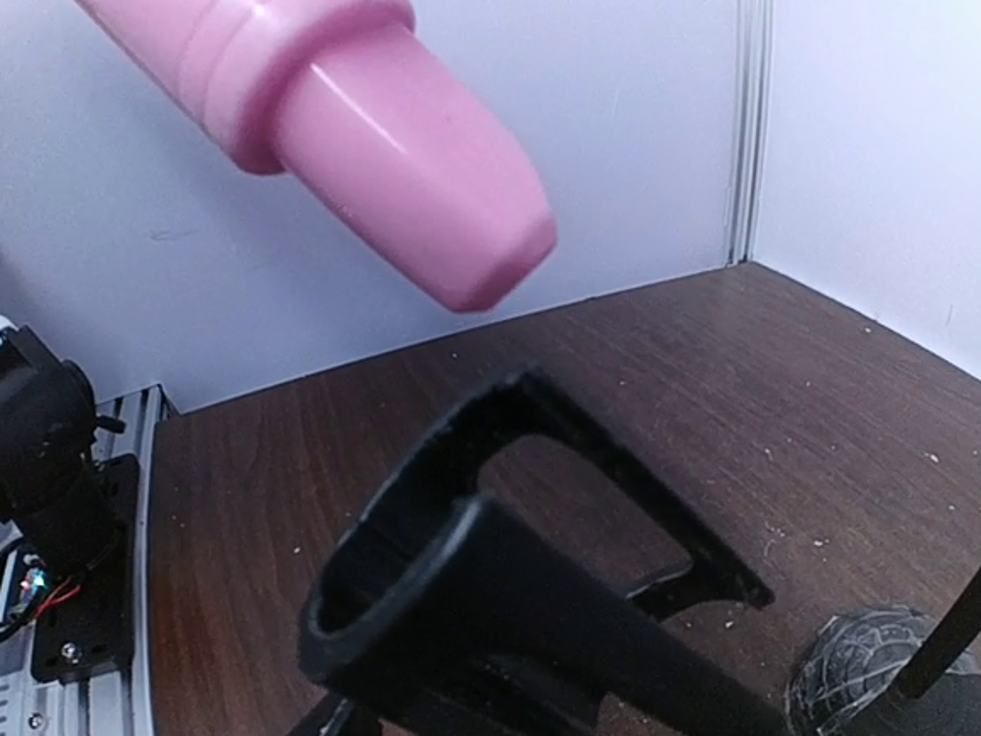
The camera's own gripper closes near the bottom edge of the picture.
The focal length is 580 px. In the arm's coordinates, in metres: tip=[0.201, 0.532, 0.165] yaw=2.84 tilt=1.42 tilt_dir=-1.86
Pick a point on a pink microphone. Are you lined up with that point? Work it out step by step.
Pink microphone: pixel (323, 92)
Going straight down, the gripper lands at: (535, 709)
Offset right in the image: about -0.018 m
Offset up in the image: about 0.012 m
Image right, in the arm's axes = (cos(yaw), sin(yaw)) = (cos(2.84), sin(2.84)) = (-0.955, 0.297)
Image up, in the arm's axes = (-sin(yaw), cos(yaw)) = (-0.297, -0.955)
Move = offset right * image right + offset up * image up = -0.018 * (-0.955, 0.297) + 0.012 * (-0.297, -0.955) = (0.014, -0.017) m
Target = tip + move = (0.201, 0.532) + (0.014, -0.017) = (0.215, 0.515) m
Length of the move = sqrt(0.014^2 + (-0.017)^2) = 0.022 m
Lined up (within 0.02 m)? 0.022 >= 0.02, so no
